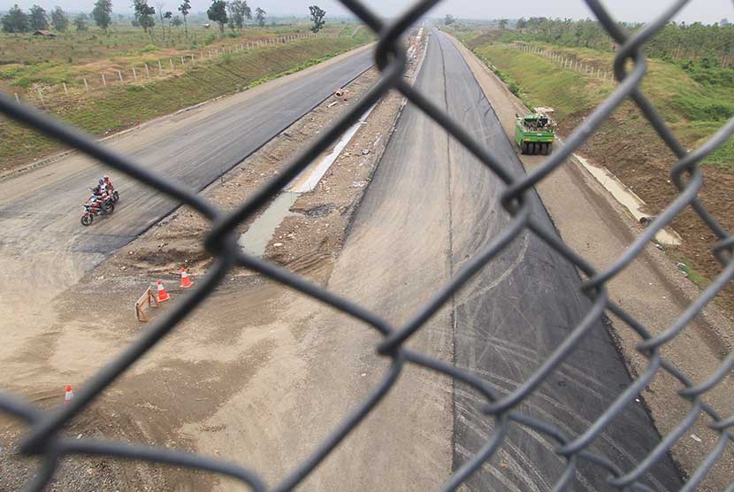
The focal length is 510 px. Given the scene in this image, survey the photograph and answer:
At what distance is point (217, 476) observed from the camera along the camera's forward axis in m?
6.01

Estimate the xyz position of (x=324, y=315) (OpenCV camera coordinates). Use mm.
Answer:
(-773, 1251, 9133)

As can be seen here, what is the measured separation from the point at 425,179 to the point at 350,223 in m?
4.04

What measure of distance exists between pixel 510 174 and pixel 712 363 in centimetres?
896

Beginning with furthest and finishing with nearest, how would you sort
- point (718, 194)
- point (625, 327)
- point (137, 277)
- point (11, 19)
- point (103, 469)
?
point (11, 19), point (718, 194), point (137, 277), point (625, 327), point (103, 469)

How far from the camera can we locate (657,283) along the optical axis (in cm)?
1025

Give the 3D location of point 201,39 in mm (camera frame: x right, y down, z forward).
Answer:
(-17868, -22252, 54594)

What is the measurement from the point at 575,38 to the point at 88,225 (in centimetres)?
5339

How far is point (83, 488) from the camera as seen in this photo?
5.75m

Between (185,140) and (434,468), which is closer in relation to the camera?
(434,468)

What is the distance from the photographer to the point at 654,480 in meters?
6.15

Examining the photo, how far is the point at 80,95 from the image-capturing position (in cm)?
2344

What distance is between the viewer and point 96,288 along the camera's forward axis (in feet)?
33.0

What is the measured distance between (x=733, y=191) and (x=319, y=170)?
12173 mm

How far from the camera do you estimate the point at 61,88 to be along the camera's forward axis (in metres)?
24.4

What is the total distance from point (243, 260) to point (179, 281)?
10.3 meters

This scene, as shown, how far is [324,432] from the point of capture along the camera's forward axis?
671 centimetres

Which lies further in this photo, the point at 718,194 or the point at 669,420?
the point at 718,194

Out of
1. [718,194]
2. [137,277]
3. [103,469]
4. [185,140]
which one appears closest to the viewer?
[103,469]

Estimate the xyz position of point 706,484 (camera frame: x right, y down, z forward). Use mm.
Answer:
(4098, 2880, 6121)

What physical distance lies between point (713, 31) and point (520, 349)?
139ft

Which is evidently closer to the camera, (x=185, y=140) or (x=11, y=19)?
(x=185, y=140)

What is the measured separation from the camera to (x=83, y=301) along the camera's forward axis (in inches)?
379
